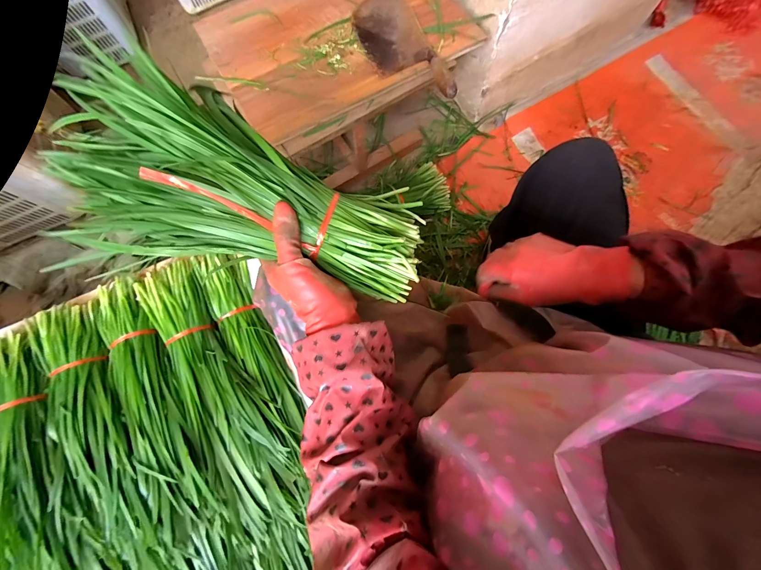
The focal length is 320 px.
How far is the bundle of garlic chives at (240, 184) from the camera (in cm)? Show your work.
Edges: (45, 167), (422, 204)
Actual size ≈ 37.1 cm
Size in pixels = √((422 - 45)² + (204 - 167)²) = 379 px
Distance = focal length · actual size / size in pixels = 320 · 37.1 / 379 = 31.3 cm
